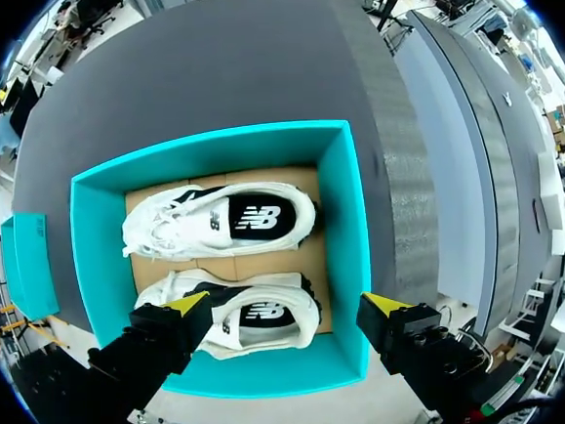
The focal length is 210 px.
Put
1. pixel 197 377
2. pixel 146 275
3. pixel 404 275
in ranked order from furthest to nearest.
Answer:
pixel 404 275 > pixel 146 275 > pixel 197 377

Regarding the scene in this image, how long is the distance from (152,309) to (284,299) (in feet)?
0.561

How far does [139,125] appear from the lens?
320 millimetres

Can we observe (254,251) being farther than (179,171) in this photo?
No

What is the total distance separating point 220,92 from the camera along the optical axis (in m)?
0.330

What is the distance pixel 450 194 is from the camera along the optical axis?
559mm

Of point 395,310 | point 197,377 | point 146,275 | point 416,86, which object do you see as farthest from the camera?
point 416,86

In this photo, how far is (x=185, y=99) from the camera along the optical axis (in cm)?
32.7

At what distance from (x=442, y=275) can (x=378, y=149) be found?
0.643 metres

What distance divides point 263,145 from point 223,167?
0.091 m

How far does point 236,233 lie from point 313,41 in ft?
1.460

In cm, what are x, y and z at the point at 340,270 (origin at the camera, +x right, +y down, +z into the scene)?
(7.5, 7.5, 25.3)

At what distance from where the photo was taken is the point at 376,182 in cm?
33.2

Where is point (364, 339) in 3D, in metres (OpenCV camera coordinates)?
(0.088, 0.137, 0.179)

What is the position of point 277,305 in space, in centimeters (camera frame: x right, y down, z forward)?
(-0.7, 12.9, 26.6)

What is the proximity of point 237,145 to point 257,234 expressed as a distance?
11.5 centimetres

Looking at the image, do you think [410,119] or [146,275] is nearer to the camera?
[146,275]

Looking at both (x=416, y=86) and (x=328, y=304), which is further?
(x=416, y=86)

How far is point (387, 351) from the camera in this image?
65mm

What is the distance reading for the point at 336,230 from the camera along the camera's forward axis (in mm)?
258

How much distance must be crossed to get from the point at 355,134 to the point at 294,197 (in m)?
0.215

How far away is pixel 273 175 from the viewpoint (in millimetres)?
318

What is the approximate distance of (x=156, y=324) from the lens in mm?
62
